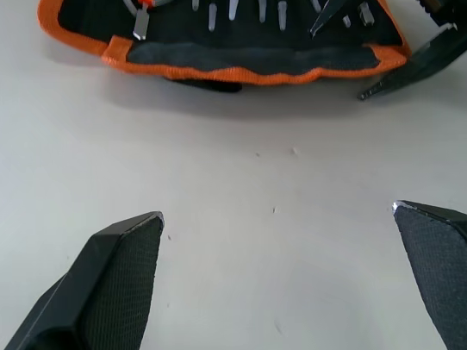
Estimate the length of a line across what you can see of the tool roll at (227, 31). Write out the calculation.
Physical size: about 20.7 cm
Endpoints: (46, 31), (399, 31)
Size in pixels = 399 - 46 = 353 px
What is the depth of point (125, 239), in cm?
7.3
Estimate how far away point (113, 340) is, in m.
0.066
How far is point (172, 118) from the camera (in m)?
0.171
